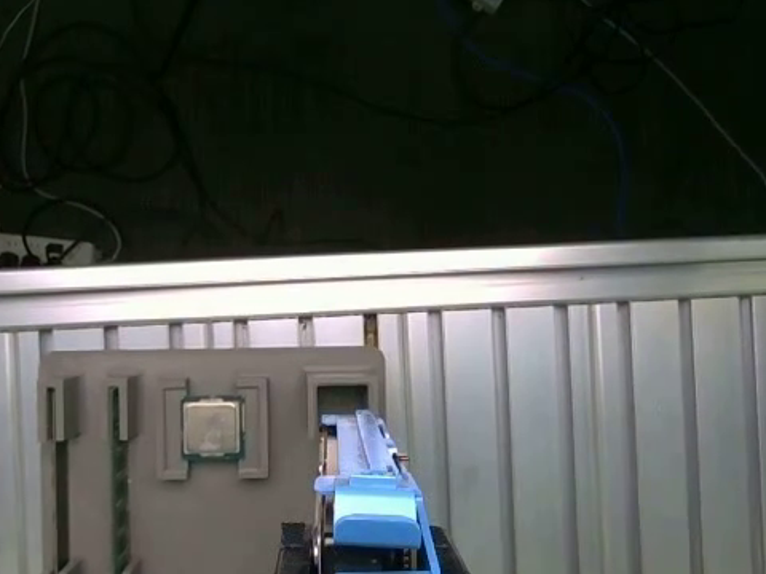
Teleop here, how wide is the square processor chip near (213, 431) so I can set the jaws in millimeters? 34 millimetres
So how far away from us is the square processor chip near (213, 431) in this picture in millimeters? 367 millimetres
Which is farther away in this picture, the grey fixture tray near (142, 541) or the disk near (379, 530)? the grey fixture tray
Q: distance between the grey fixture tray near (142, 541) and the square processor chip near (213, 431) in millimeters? 82 millimetres
